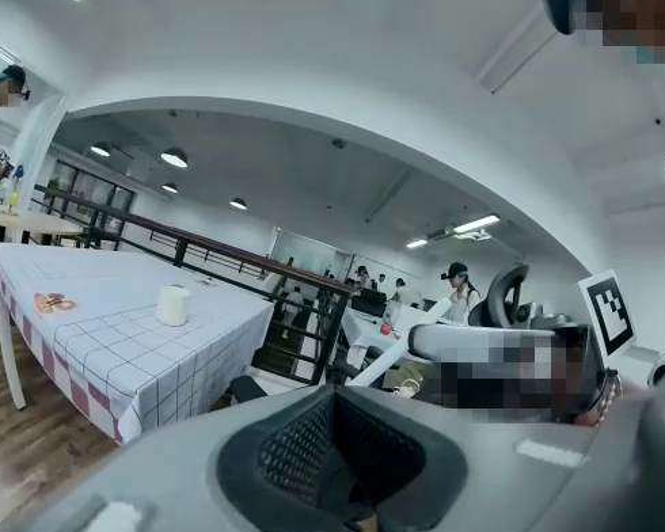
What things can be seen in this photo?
In view are a table with a checked cloth, a white cylindrical object, a dark railing, ceiling lights, a black-and-white square marker, several people and part of some grey equipment.
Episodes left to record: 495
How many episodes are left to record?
There are 495 episodes left to record.
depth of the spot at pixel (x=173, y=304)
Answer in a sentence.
The distance between the camera and the spot at pixel (x=173, y=304) comes out to 0.448m.
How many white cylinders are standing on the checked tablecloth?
There is one white cylinder on the checked tablecloth.
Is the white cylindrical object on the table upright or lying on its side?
It is standing upright.
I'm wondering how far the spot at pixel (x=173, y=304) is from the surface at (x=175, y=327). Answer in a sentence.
The direct distance between the surface at (x=175, y=327) and the spot at pixel (x=173, y=304) works out to 0.065m.
